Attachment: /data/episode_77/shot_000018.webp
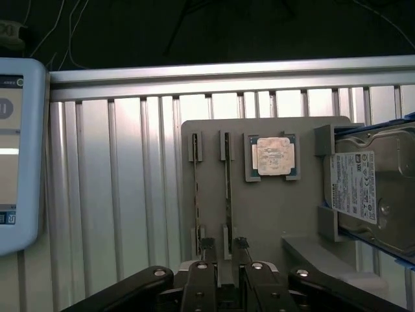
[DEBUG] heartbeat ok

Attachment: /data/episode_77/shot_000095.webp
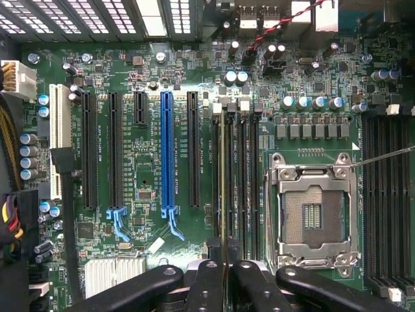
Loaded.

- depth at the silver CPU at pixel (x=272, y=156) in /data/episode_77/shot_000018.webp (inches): 11.6
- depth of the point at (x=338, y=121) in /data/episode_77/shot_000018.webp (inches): 12.2
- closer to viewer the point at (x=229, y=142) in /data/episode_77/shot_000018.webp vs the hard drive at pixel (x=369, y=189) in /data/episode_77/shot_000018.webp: hard drive at pixel (x=369, y=189) in /data/episode_77/shot_000018.webp
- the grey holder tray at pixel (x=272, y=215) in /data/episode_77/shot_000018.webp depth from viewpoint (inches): 12.0
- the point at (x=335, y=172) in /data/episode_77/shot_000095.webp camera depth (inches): 8.1
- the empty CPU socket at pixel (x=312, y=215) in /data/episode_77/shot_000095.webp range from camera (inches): 8.1
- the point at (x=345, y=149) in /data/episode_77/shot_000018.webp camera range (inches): 10.1
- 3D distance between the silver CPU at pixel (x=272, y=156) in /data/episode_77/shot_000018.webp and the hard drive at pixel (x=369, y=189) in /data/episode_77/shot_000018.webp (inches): 4.1
